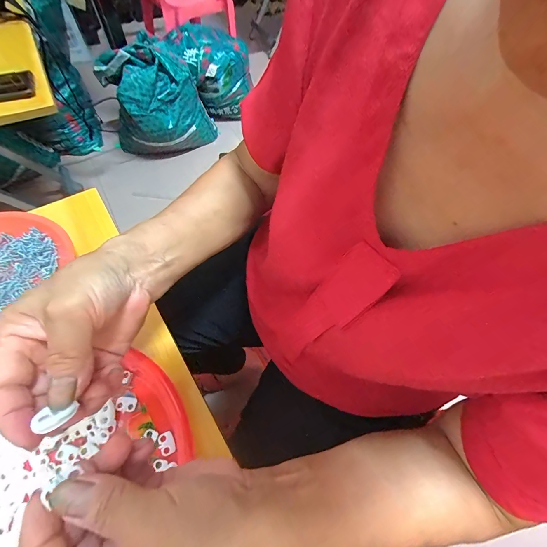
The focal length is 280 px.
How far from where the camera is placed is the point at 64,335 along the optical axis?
0.165 metres

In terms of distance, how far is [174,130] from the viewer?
1.013m

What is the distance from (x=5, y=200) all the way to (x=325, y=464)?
0.936 meters

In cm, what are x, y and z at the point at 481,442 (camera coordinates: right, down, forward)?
(15.3, 12.4, 20.8)

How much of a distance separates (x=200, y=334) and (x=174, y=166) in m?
0.910

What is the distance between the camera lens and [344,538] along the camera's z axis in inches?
6.65

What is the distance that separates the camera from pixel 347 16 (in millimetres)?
168

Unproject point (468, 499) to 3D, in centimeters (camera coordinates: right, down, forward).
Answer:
(14.0, 16.3, 20.5)

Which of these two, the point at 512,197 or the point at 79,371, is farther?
the point at 79,371

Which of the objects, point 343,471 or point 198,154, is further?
point 198,154

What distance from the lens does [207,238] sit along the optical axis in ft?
0.918

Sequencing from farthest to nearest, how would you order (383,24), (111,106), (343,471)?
1. (111,106)
2. (343,471)
3. (383,24)

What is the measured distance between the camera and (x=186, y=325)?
0.405 metres

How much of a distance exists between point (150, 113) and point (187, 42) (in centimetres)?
32.2

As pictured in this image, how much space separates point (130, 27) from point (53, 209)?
5.643 ft

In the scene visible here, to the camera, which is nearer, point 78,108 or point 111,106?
point 78,108

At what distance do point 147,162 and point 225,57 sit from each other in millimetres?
475

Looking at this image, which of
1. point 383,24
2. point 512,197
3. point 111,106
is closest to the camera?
point 512,197

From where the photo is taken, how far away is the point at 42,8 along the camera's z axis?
2.330 ft

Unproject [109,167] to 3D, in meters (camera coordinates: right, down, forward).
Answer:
(-0.622, -0.398, 1.066)

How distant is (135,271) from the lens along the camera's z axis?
21.4 centimetres

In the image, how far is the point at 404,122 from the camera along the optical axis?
152 millimetres

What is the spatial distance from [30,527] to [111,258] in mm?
145
